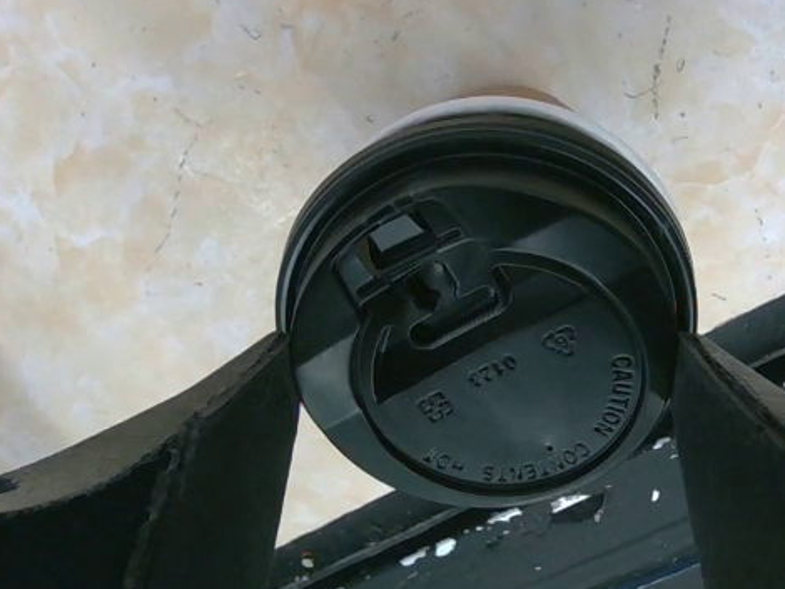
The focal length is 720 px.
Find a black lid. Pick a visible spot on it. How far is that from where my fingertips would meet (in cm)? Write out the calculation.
Where the fingertips would meet: pixel (486, 354), depth ≈ 14.9 cm
Black lid: pixel (486, 306), depth ≈ 13.7 cm
Forward = object depth - fingertip depth = 13.7 - 14.9 = -1.2 cm
Right of the fingertips ≈ 0.0 cm
Down from the fingertips ≈ -1.1 cm
Straight-line distance = √(forward² + right² + down²) = √((-1.2)² + 0.0² + (-1.1)²) = 1.6 cm
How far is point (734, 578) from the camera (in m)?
0.109
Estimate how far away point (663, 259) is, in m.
0.142
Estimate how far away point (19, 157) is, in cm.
25.5
